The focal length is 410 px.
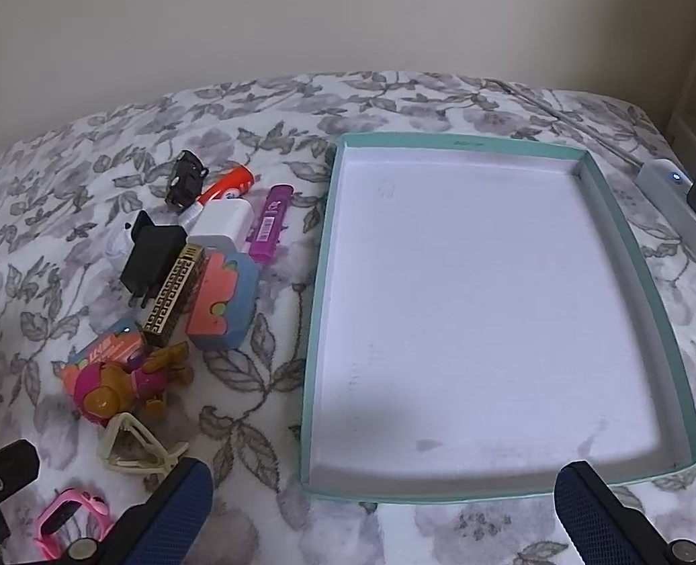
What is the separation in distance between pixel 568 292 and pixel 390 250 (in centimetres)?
13.2

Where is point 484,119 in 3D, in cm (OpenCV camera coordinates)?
(14.3, -18.3, 41.2)

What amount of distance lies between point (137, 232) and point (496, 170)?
1.028ft

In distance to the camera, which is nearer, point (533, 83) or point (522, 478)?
point (522, 478)

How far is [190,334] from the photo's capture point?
0.812 feet

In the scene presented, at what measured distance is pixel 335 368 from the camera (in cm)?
24.2

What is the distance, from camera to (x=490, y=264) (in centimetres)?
28.2

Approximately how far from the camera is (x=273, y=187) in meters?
0.345

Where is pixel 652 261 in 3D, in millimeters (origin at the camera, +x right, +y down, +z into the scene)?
(254, -28, 280)

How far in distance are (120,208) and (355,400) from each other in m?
0.310

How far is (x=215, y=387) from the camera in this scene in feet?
0.801

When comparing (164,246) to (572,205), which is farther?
(572,205)

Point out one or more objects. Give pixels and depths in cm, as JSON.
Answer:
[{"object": "tray", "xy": [679, 365], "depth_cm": 19.3}]

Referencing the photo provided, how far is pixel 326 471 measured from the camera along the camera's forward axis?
0.669 feet

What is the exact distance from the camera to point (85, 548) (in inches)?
2.32

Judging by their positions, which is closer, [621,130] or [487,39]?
[621,130]

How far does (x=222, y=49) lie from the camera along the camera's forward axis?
504 millimetres

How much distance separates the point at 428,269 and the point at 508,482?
0.496 feet
